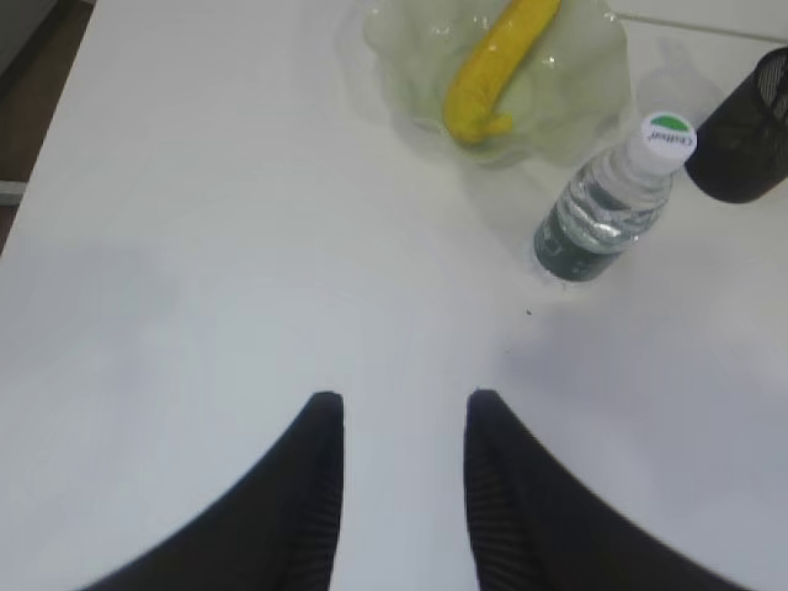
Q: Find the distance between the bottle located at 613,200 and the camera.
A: approximately 364 millimetres
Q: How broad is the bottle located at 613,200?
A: approximately 57 millimetres
